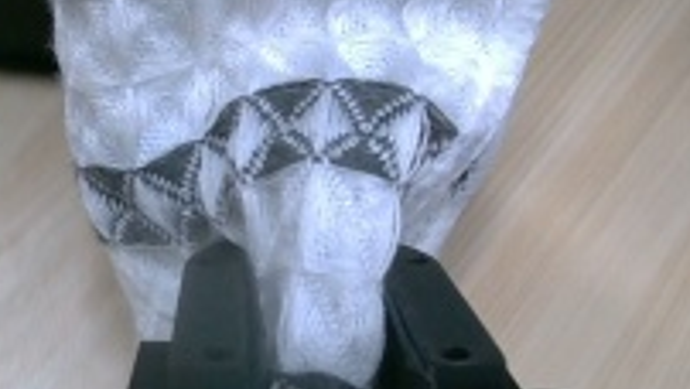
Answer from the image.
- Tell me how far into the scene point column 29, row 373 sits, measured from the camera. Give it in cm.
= 12.3
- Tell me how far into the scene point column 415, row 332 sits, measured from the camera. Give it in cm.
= 7.5
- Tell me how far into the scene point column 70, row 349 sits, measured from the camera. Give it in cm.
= 12.8
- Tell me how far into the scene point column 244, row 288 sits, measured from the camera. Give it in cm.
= 7.8
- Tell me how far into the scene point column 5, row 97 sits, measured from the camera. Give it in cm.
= 14.6
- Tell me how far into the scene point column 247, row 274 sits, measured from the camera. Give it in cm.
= 8.0
